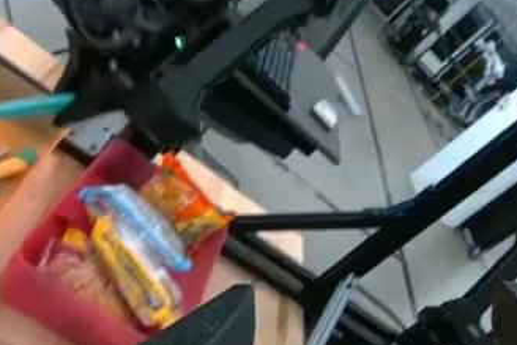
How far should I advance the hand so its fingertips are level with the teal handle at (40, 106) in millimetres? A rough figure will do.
356
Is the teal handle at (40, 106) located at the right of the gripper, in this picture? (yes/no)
no
